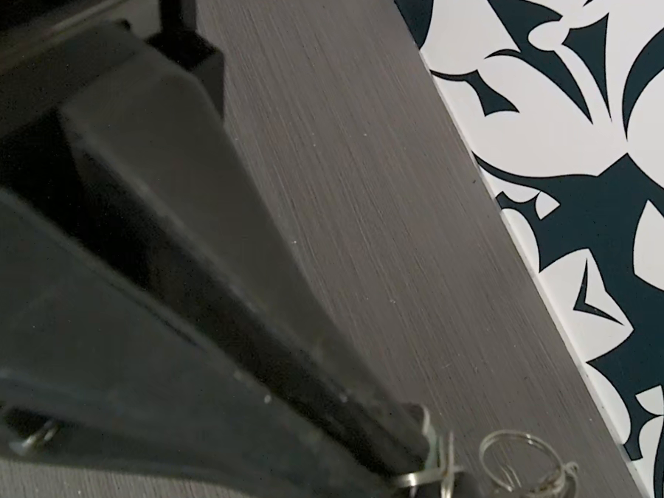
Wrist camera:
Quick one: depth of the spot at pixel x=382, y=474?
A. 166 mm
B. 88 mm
B
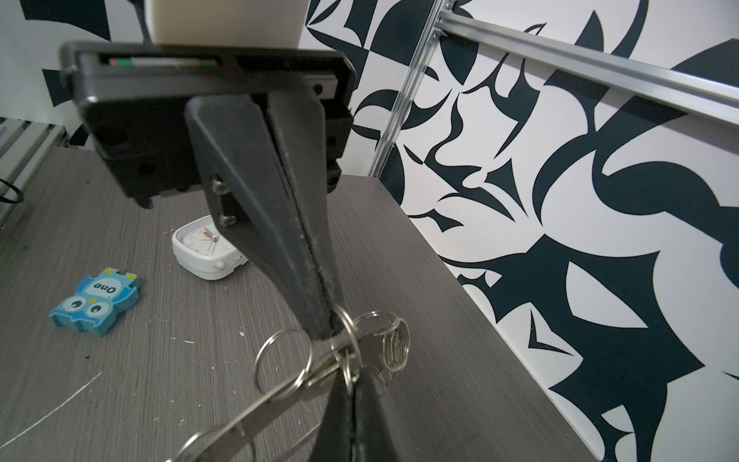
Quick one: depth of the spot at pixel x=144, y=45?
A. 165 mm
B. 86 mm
B
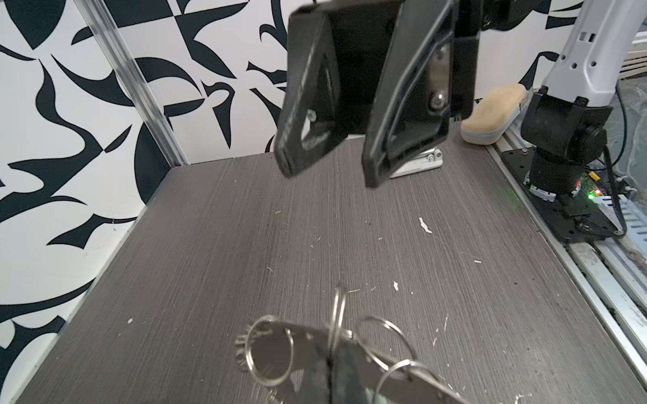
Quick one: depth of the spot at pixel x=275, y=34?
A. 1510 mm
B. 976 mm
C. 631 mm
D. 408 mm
C
